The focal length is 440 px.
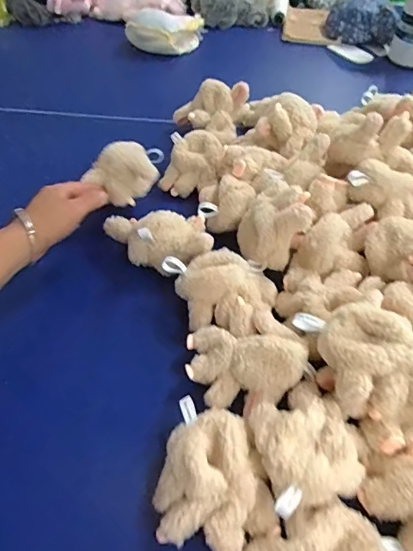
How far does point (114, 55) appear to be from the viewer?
106.3 centimetres

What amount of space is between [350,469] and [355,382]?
0.075 metres

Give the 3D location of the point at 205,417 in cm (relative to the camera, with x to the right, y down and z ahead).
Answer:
(0.0, 13.3, 40.4)

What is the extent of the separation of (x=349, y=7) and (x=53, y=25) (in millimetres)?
694

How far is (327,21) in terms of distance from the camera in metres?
1.128

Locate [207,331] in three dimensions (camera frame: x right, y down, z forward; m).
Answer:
(0.001, 0.061, 0.474)

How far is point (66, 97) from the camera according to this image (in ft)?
3.307

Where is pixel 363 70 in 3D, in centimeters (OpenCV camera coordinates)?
(35.6, -46.1, 103.7)

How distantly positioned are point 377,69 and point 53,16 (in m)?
0.762

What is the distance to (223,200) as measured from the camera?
594mm

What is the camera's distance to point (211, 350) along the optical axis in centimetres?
46.0

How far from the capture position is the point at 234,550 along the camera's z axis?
345mm

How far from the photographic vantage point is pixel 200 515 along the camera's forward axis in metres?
0.357

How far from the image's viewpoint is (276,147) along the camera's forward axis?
0.686 meters

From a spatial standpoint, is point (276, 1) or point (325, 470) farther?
point (276, 1)

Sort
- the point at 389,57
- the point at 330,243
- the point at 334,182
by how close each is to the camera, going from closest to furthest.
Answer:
the point at 330,243 < the point at 334,182 < the point at 389,57

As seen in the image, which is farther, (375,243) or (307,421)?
(375,243)

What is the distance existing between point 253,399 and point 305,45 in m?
0.962

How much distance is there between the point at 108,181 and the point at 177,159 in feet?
0.396

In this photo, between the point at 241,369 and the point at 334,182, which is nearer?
the point at 241,369

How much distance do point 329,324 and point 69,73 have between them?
0.903 meters

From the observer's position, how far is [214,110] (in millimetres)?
776

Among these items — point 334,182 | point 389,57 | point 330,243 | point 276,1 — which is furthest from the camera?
point 276,1
